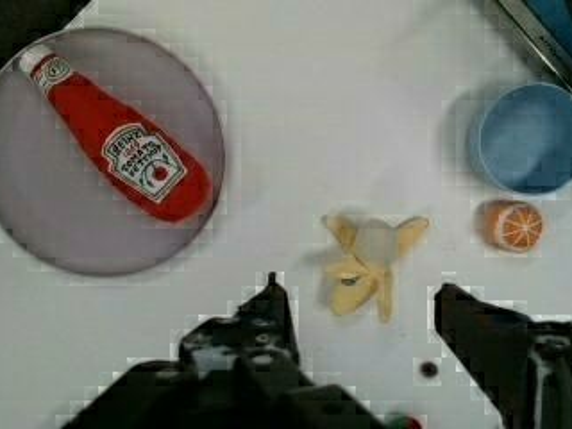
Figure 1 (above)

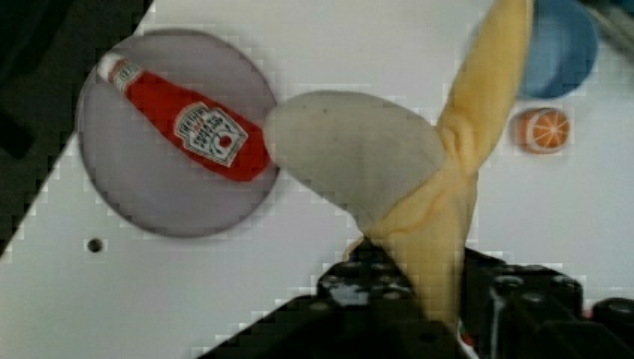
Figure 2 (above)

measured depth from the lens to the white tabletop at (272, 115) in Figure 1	55.5 centimetres.
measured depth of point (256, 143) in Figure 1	55.4 centimetres.
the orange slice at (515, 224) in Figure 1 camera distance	55.7 centimetres.
